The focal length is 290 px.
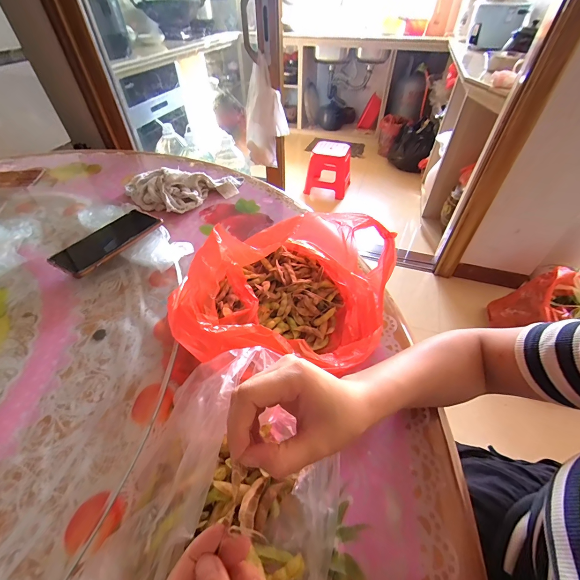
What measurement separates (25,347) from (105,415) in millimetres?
151

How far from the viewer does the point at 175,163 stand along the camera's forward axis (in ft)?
2.430

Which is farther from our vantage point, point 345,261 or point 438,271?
point 438,271

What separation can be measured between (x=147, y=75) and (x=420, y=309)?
1.917 metres

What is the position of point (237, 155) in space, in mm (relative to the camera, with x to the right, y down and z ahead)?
(-285, -733, 1581)

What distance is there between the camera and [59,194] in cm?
62.9

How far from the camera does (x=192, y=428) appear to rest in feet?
0.809

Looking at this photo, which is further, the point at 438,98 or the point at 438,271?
the point at 438,98

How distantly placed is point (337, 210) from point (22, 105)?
1986mm

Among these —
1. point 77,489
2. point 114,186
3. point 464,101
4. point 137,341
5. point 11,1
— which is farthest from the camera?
point 464,101

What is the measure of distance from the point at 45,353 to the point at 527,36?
2.301 metres

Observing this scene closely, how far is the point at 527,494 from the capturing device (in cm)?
30.9

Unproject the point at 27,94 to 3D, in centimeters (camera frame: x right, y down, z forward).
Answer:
(-147.9, -110.1, 163.4)

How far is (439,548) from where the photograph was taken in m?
0.246

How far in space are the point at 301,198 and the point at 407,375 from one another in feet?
6.276

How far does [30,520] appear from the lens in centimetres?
25.1

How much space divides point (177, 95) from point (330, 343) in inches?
88.71

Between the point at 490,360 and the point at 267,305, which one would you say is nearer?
the point at 490,360

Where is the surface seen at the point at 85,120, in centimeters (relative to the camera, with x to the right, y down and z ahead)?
(-96.5, -80.2, 136.7)

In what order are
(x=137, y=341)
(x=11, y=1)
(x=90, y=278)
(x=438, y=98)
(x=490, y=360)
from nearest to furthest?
(x=490, y=360) → (x=137, y=341) → (x=90, y=278) → (x=11, y=1) → (x=438, y=98)

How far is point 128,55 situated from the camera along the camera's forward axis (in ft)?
5.147

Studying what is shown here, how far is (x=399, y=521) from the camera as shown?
25.8 centimetres

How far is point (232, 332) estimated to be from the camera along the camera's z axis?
0.983 ft
